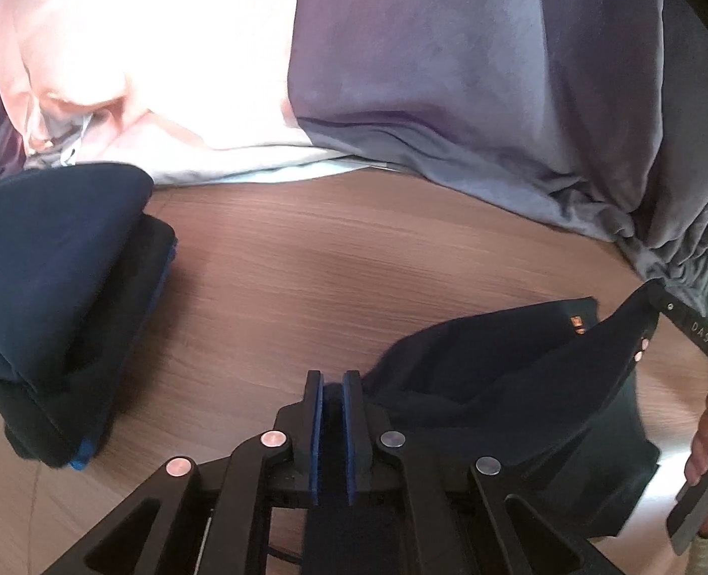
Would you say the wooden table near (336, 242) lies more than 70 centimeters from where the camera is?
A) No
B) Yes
A
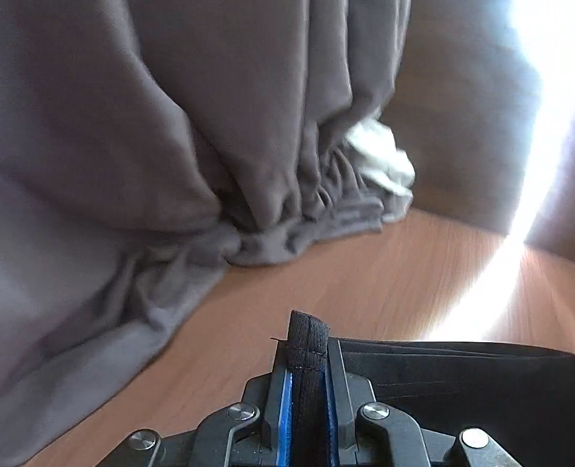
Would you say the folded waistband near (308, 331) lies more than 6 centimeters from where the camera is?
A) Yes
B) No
A
